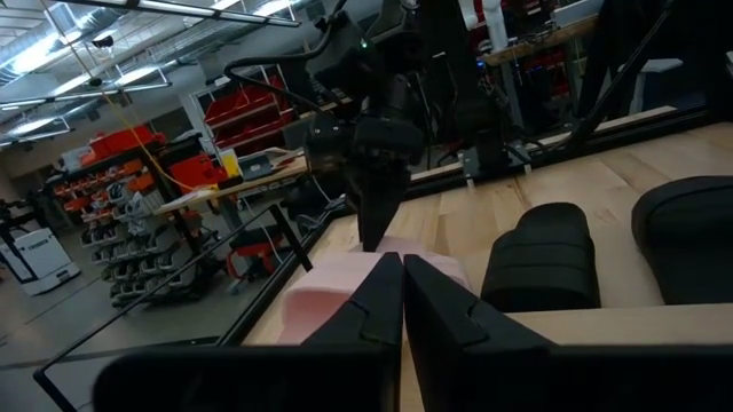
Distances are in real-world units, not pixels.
range the point at (41, 263) to the point at (235, 98): 313 cm.
camera distance the point at (78, 136) minus the point at (613, 88): 441 cm.
additional distance the point at (235, 98) beyond the point at (680, 333): 506 cm.
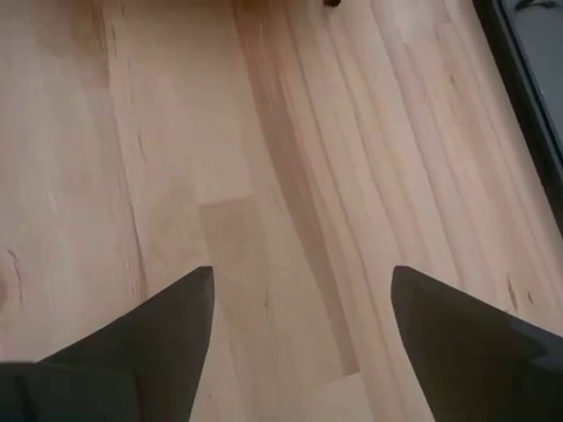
range the point at (548, 81) to the point at (487, 281): 181 cm.
camera distance the point at (296, 88) minus the point at (100, 300): 8 cm.
additional distance the point at (548, 81) beyond the point at (429, 97): 133 cm.
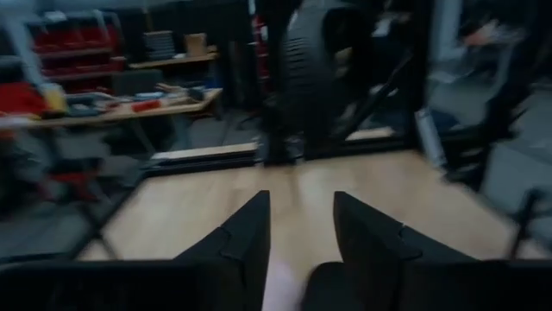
range the point at (49, 193) to the point at (196, 190): 299 cm.
camera distance the point at (196, 190) minus the point at (504, 219): 21 cm.
